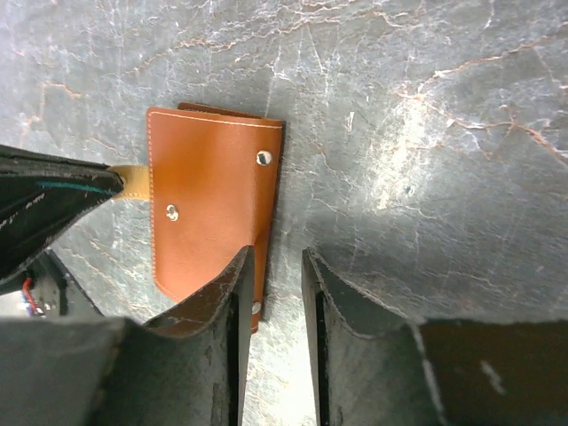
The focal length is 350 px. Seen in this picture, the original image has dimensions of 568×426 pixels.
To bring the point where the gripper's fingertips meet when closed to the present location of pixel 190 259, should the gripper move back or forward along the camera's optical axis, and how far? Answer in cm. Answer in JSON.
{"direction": "forward", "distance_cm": 3.0}

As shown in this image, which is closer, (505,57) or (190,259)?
(505,57)

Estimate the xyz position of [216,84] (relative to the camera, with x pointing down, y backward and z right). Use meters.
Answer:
(-0.064, -0.171, -0.032)

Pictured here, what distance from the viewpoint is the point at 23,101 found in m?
0.350

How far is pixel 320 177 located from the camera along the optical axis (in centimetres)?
14.3

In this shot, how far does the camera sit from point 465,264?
0.114 metres

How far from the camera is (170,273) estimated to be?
0.624ft

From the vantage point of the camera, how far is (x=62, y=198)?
17.6cm

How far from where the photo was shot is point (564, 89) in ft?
0.297

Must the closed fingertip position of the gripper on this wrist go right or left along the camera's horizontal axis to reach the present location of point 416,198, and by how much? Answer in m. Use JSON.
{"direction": "right", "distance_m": 0.049}

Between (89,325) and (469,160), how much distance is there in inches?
4.34

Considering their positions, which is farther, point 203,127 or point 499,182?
point 203,127

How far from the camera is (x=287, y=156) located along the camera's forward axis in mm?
152

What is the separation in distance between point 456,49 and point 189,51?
13.1 cm

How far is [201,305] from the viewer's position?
86 millimetres

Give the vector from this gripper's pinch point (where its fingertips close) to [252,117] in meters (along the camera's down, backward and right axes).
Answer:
(-0.062, -0.011, -0.012)

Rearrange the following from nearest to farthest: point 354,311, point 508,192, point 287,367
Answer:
1. point 354,311
2. point 508,192
3. point 287,367

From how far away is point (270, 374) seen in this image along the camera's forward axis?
184 millimetres

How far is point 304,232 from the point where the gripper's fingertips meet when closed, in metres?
0.016

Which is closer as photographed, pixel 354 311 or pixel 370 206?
pixel 354 311

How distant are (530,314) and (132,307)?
0.262m

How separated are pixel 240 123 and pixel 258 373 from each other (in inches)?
5.27

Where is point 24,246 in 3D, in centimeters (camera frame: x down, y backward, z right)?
(1.6, -17.1, -12.8)

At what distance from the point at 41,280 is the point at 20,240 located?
264 mm

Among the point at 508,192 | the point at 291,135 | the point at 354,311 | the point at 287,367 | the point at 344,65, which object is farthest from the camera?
the point at 287,367

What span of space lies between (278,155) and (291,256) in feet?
0.151

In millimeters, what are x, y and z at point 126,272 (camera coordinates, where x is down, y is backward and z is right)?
(45, -270, -122)
